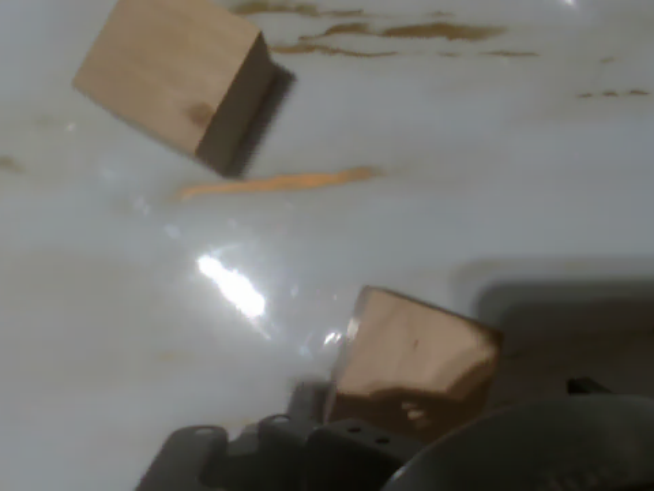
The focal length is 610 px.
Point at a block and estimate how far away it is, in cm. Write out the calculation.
Pixel: (179, 70)
Opposite edges: (104, 26), (257, 109)
Size in pixels = √((257 - 104)² + (109 - 26)²) = 174 px
Real size ≈ 6.4 cm
Depth = focal length · real size / size in pixels = 610 · 6.4 / 174 = 22.4 cm
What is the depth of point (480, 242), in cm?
25.6
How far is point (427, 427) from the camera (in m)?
0.205
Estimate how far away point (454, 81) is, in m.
0.261
